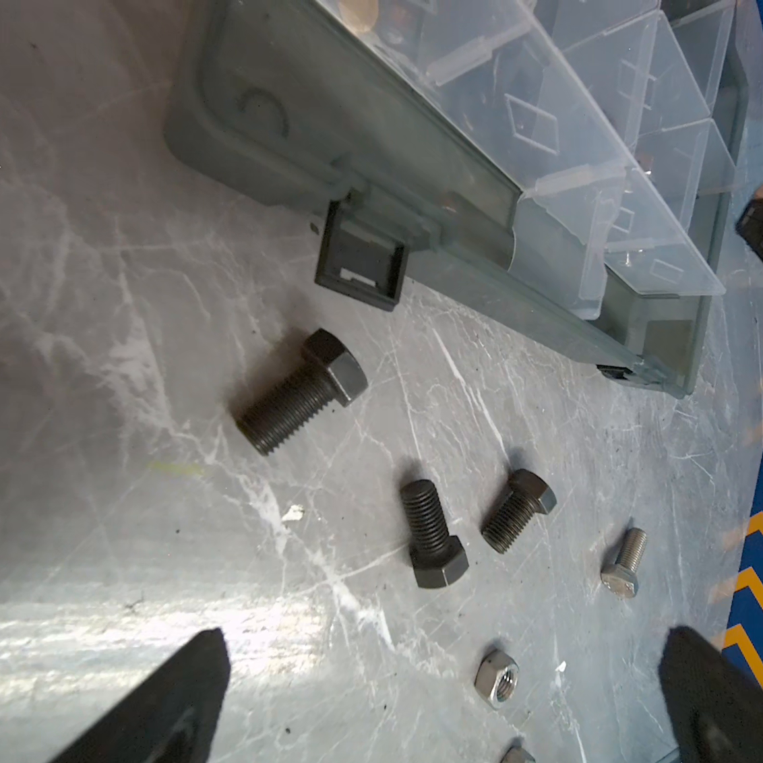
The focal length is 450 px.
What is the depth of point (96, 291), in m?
0.120
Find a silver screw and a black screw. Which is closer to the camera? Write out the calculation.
Silver screw: pixel (622, 571), depth: about 33.4 cm
Black screw: pixel (325, 380), depth: about 14.6 cm
Compare the depths: 14.6 < 33.4
Answer: black screw
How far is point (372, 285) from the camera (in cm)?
13.7
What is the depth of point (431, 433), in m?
0.208
